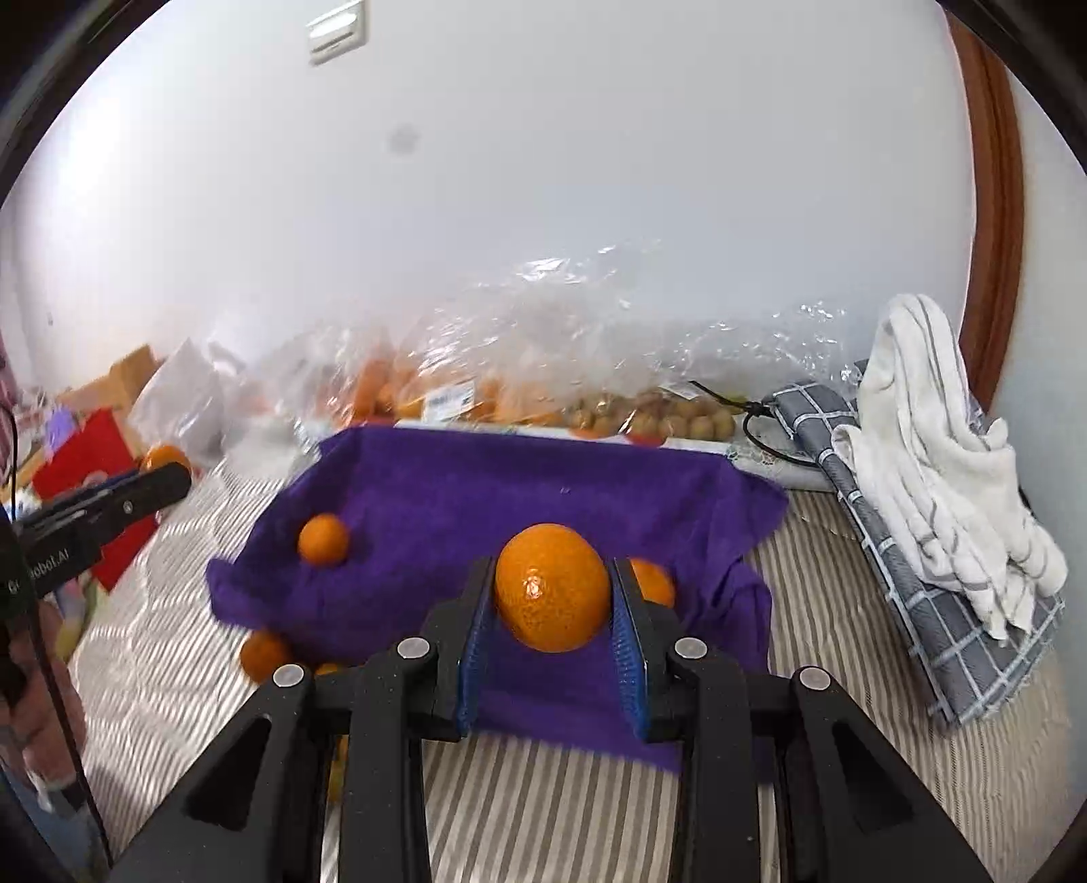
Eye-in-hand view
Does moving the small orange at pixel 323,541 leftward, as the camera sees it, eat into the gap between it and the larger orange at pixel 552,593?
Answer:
No
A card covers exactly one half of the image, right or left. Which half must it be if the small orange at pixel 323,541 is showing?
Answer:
Right
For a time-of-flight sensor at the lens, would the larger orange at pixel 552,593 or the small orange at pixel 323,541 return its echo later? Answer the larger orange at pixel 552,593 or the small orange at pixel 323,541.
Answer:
The small orange
